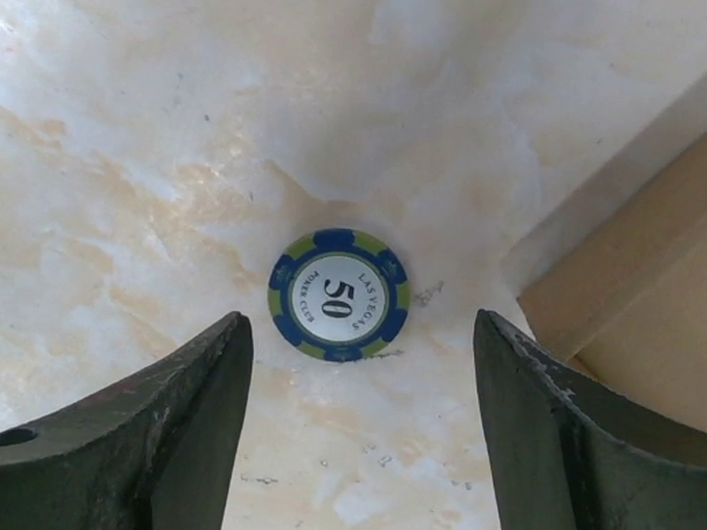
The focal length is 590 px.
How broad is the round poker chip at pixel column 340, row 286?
~4.0 cm.
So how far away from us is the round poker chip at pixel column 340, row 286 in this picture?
~16.8 cm.
